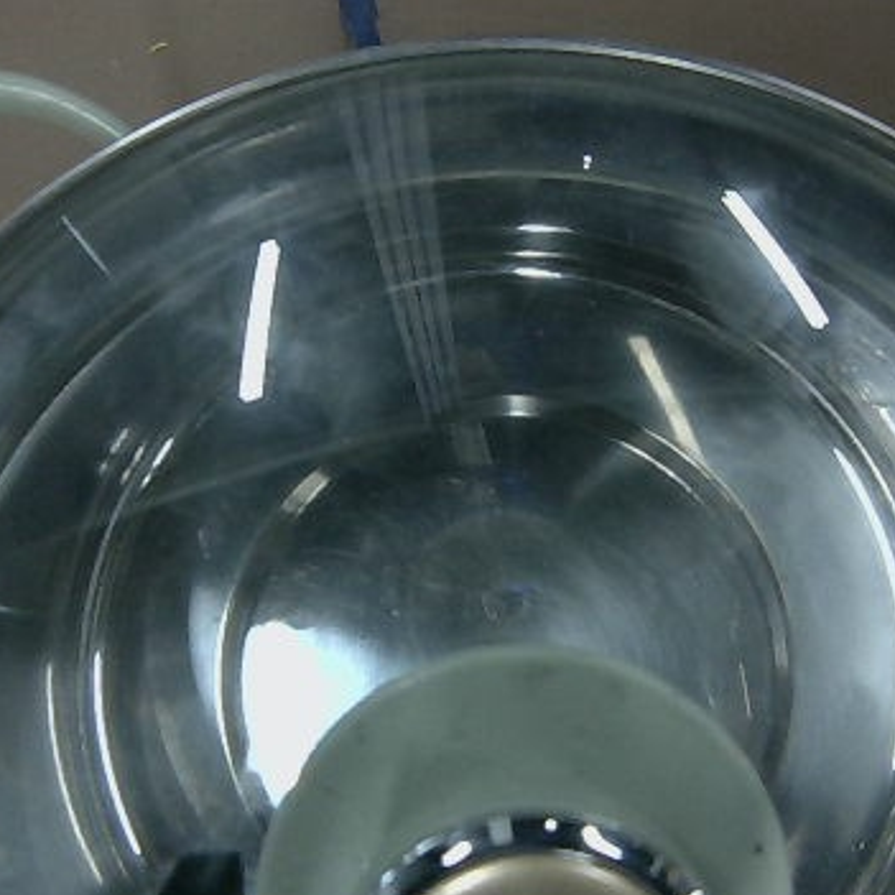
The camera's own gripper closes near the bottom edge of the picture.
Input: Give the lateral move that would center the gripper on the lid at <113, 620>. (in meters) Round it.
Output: Left: 0.09 m
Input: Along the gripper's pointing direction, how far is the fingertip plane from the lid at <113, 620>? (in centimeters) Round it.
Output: About 8 cm
